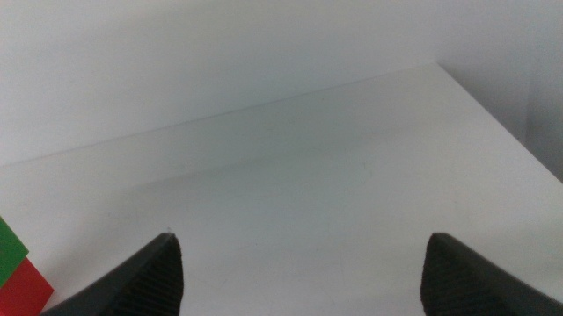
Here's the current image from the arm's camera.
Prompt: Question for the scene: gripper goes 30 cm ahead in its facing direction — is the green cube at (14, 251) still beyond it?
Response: no

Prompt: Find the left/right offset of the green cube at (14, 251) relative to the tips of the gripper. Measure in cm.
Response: left: 23.1 cm

